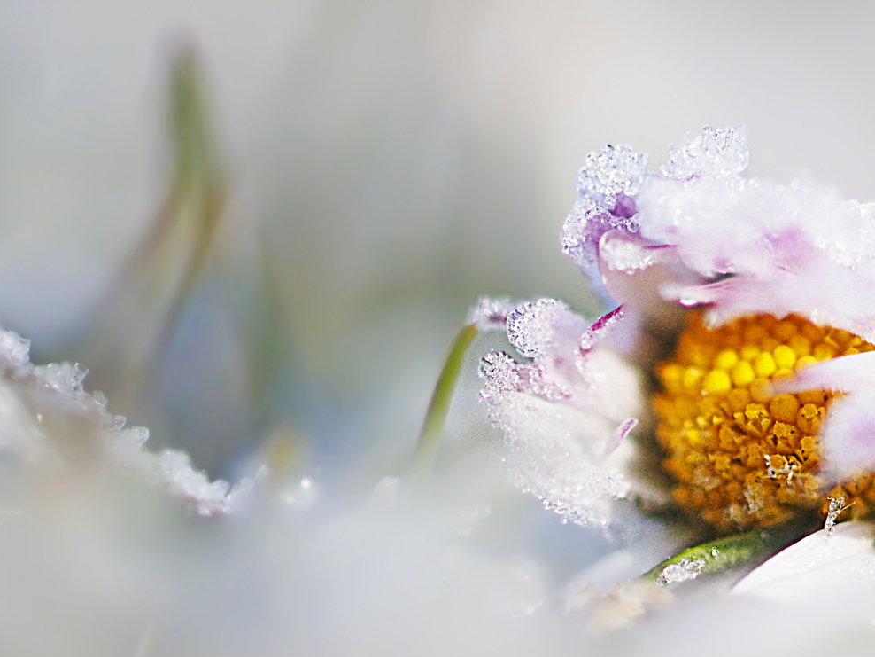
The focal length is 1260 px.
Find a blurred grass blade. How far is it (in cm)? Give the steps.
Location: (162, 247)
Edges: (120, 408), (194, 46)
Size in the image = sqrt((194 - 120)^2 + (408 - 46)^2) = 369 px
Real size: about 1.5 cm
Distance = focal length * real size / size in the image = 1260 * 1.5 / 369 = 5.1 cm
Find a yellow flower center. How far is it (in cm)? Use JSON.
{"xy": [753, 422], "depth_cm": 4.2}
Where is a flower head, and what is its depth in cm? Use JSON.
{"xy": [748, 358], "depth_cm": 4.2}
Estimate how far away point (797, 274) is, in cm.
4.0
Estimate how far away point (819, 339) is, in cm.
4.2
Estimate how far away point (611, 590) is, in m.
0.04
